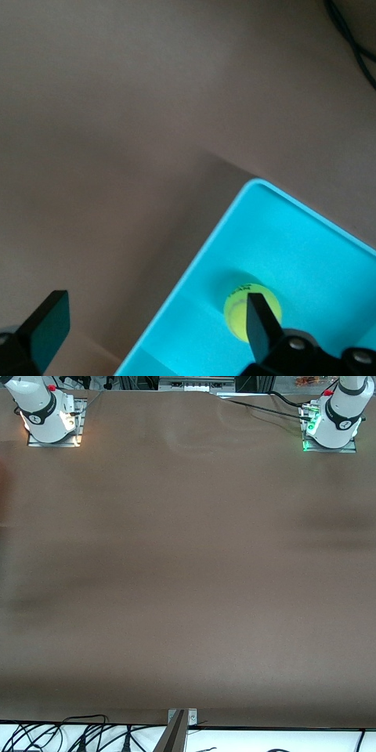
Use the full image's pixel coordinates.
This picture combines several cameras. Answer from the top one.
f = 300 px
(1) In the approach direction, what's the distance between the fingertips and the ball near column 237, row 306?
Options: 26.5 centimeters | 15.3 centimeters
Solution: 15.3 centimeters
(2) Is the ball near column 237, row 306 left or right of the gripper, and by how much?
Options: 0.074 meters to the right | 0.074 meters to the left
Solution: 0.074 meters to the right
